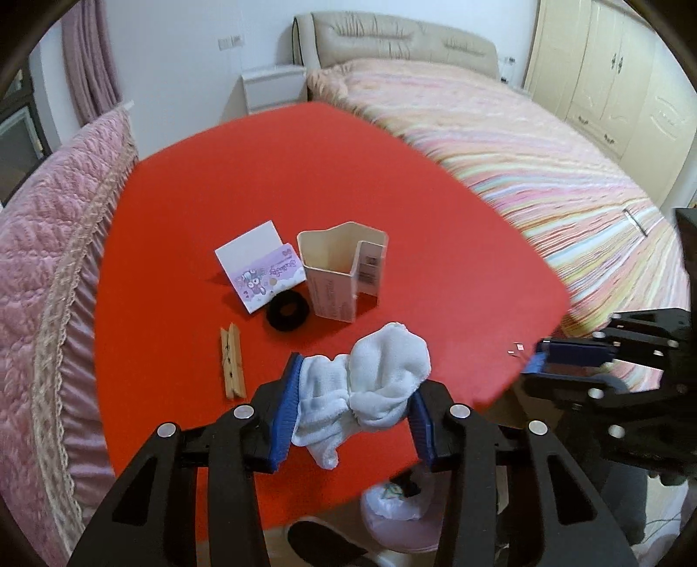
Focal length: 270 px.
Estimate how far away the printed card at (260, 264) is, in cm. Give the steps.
Real size ~ 6.6 cm
Edge pixels: (230, 283), (292, 246)
Size in pixels = sqrt((292 - 230)**2 + (283 - 246)**2) = 72 px
Distance = focal length * real size / size in pixels = 270 * 6.6 / 72 = 24.8 cm
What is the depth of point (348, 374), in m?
0.103
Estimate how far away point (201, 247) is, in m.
0.273
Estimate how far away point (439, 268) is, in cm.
26.0
